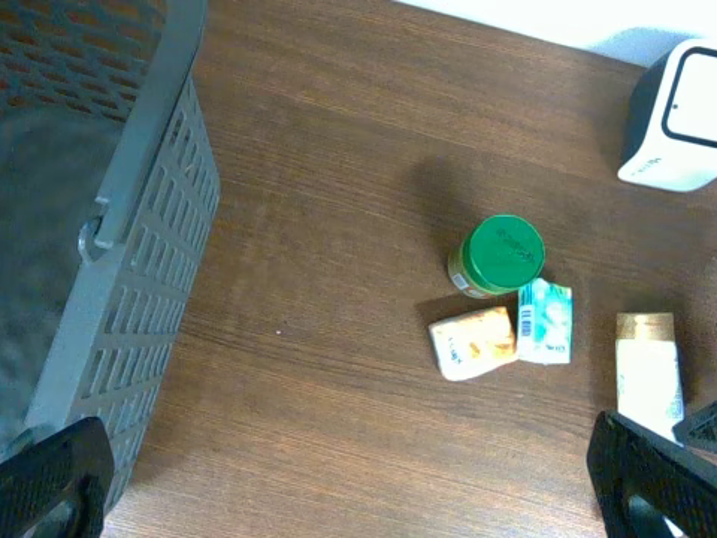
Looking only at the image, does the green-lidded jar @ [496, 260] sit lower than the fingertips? No
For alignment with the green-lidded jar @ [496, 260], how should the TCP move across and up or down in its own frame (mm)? Right by 123 mm, down by 105 mm
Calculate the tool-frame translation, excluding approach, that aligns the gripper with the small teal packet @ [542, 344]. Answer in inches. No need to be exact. Right by 7 in, down by 7 in
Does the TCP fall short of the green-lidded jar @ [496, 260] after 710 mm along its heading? No
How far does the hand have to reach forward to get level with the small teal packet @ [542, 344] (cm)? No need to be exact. 31 cm
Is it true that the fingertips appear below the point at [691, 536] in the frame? No
